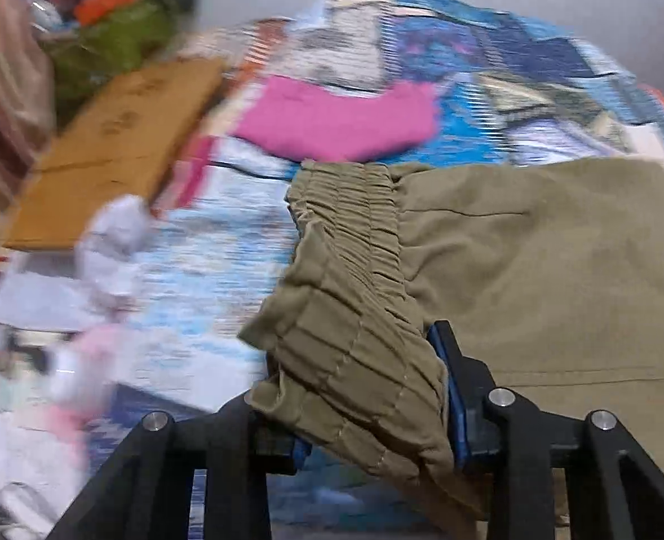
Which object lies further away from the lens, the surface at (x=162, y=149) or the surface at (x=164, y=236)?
surface at (x=162, y=149)
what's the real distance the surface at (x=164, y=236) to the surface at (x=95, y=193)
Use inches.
10.0
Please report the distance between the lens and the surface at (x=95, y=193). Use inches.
16.3
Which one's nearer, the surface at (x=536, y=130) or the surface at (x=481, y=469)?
surface at (x=481, y=469)
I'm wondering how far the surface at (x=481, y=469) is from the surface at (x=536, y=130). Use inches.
12.8
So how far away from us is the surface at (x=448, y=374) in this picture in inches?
3.3
